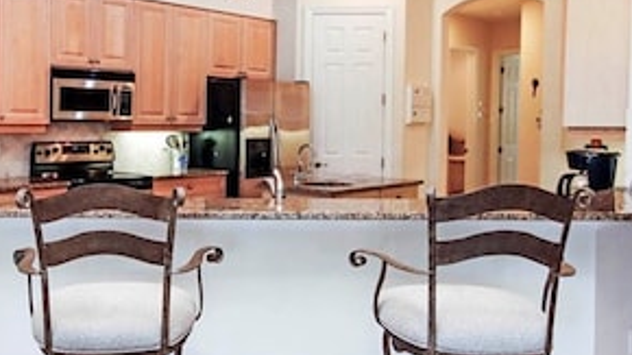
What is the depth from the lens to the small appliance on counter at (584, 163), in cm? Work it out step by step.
Edge pixels: (558, 179), (615, 179)
True size parallel to the image plane: about 26.8 cm
Apparent size = 615 - 558 = 57 px
Focal length: about 700 px
Distance from the camera = focal length * true size / apparent size = 700 * 26.8 / 57 = 329.1 cm
